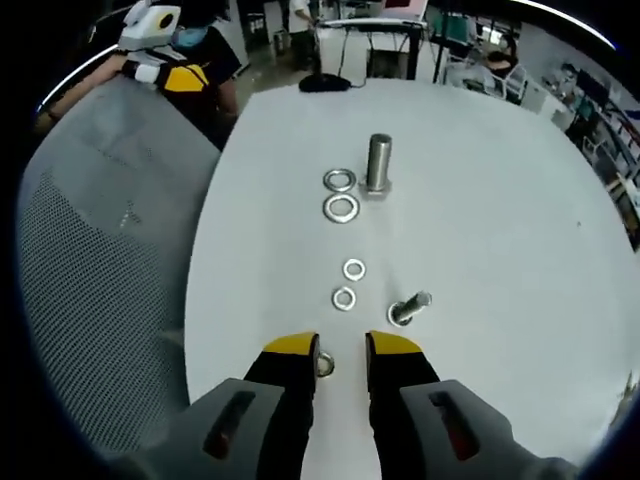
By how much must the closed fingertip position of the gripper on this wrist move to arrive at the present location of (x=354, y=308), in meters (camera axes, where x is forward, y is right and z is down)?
(0.030, 0.004, -0.002)

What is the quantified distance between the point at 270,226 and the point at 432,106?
0.389 metres

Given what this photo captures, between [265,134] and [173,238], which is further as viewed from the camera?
[265,134]

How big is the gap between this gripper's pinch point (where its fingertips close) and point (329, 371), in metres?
0.045

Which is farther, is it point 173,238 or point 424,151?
point 424,151

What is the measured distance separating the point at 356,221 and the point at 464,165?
0.182m

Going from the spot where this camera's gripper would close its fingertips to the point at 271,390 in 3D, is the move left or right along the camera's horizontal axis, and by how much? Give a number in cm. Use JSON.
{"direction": "left", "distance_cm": 3.4}

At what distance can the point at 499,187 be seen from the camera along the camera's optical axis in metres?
0.217

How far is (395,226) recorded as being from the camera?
194 millimetres

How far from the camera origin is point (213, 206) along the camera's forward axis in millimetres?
221

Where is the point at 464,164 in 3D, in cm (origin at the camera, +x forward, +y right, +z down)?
(23.9, 17.8, -10.3)

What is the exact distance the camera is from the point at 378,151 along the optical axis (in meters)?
0.165

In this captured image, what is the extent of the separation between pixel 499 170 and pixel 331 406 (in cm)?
35.7

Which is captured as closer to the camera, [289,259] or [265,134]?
[289,259]

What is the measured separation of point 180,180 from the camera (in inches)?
8.67

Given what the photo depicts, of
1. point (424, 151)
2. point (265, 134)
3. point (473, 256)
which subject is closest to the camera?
point (473, 256)

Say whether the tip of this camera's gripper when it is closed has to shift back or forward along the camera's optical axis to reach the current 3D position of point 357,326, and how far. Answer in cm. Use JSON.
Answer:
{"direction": "forward", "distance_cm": 2.3}

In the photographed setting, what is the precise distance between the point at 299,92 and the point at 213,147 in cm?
24.1

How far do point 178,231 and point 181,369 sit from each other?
0.164 meters

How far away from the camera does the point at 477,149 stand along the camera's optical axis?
0.259 m

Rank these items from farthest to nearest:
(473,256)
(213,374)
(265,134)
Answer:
(265,134), (473,256), (213,374)

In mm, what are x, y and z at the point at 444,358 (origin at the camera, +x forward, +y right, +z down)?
(131, 86, 93)

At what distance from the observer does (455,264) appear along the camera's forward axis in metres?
0.170

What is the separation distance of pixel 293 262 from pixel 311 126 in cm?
22.4

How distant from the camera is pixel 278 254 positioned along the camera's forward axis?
0.185m

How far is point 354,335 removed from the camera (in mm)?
147

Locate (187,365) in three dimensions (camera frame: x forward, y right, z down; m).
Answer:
(0.131, -0.133, 0.114)
